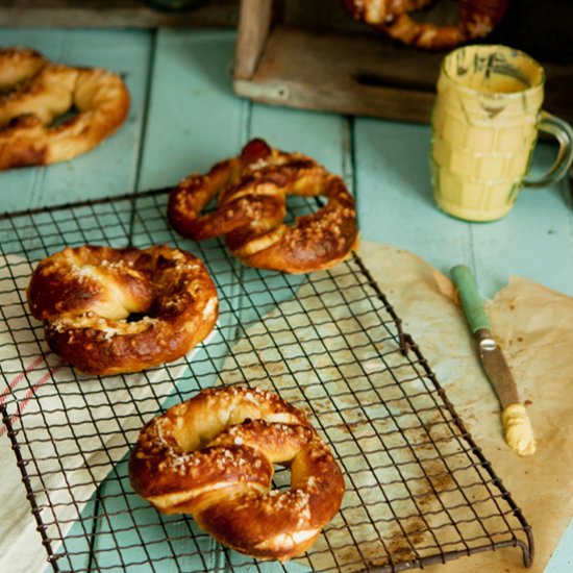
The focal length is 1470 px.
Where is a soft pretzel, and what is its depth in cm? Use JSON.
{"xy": [240, 470], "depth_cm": 80.3}
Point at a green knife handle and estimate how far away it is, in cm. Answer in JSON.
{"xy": [470, 298], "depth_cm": 98.5}
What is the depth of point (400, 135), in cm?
117.5
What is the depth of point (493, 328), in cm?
98.0
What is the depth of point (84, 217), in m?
1.05
